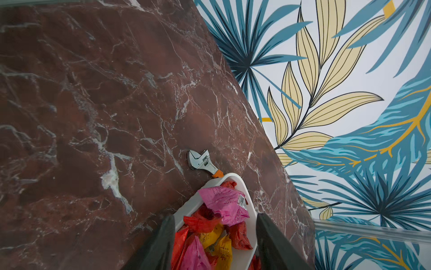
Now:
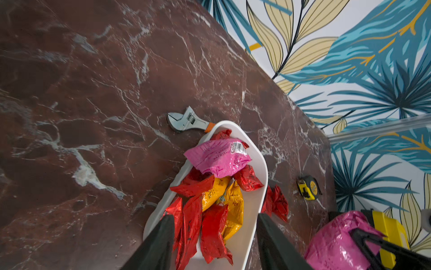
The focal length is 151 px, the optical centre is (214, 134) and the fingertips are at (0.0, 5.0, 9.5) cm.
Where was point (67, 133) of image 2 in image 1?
[113, 140]
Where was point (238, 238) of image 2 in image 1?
out of view
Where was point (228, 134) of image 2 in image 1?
[233, 186]
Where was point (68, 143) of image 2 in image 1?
[110, 148]
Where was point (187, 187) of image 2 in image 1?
[196, 221]
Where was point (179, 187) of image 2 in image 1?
[190, 218]
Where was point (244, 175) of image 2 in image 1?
[239, 229]
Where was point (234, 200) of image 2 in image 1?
[223, 253]
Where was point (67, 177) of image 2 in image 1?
[97, 176]
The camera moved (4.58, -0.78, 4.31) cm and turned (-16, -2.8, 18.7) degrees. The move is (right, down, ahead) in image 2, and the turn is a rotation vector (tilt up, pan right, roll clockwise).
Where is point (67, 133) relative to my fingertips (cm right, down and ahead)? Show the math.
Match in image 1: (113, 140)
Lens distortion: small
Without the rotation = (113, 140) rotated by (16, 2.8, -18.7) degrees = (124, 129)
Parallax in x = 124 - 67 = 57 px
Pixels from centre = 124 - 214 = -90 px
Depth = (focal length * move right - pixels from centre * move ahead) / parallax = (151 * 4.58 - (-90) * 4.31) / 57 = (691.58 - (-387.9)) / 57 = 1079.48 / 57 = 18.9 cm
Right of the camera = (x - centre x) * depth / focal length = (67 - 214) * 18.9 / 151 = -18.4 cm
Down from the camera = (y - centre y) * depth / focal length = (133 - 134) * 18.9 / 151 = -0.1 cm
From the fingertips = (right, down, depth) - fingertips = (-18.4, -0.1, 18.9) - (0.0, 5.0, 9.5) = (-18.4, -5.1, 9.4) cm
If I closed now, would that point be between the fingertips? no
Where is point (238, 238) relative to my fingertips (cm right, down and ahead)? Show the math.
Match in image 1: out of view, so can't triangulate
Estimated depth ~ 26.6 cm
Right of the camera ~ 4.1 cm
Down from the camera ~ 17.1 cm
From the fingertips = (right, down, depth) - fingertips = (4.1, 17.1, 26.6) - (0.0, 5.0, 9.5) = (4.1, 12.1, 17.1) cm
If I closed now, would that point be between the fingertips? no
